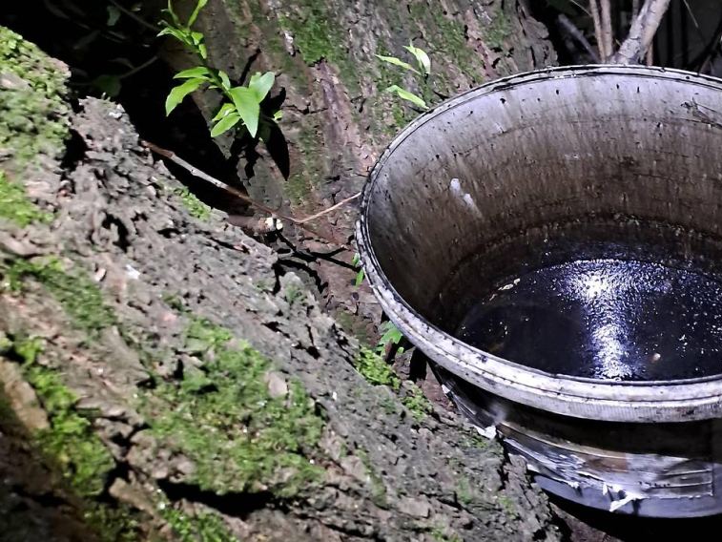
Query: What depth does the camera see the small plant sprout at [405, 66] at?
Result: 64.5 centimeters
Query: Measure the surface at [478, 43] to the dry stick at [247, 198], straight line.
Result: 20.0 centimeters
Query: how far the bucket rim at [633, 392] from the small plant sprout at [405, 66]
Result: 30.7 centimeters
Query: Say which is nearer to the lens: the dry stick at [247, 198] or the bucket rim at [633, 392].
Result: The bucket rim
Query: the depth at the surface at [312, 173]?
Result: 64.2 centimeters
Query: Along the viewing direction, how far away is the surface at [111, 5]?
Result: 57.8 centimeters
